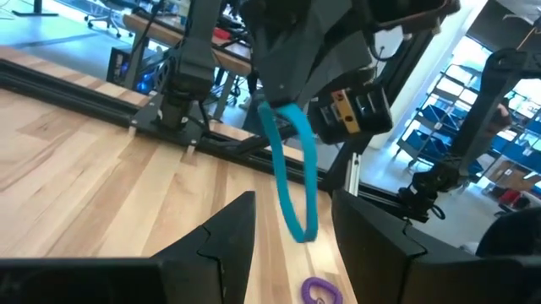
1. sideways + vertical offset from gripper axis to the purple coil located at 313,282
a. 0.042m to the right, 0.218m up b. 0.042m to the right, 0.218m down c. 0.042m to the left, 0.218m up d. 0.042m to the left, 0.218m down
b
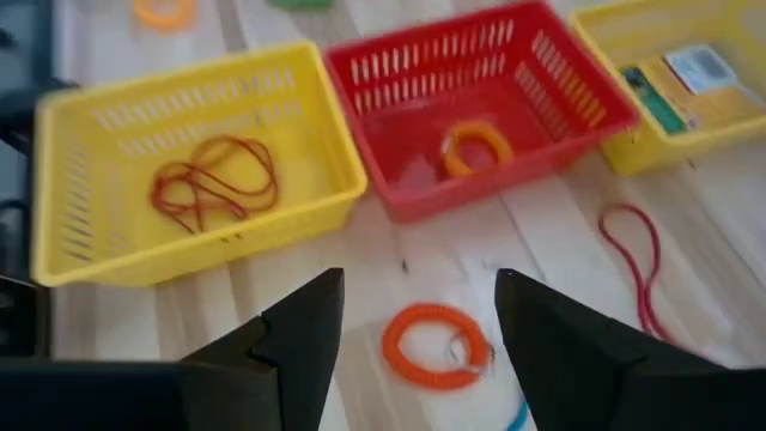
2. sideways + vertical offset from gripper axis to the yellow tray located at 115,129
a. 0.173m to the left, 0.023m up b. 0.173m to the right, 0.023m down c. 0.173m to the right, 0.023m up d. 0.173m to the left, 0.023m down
a
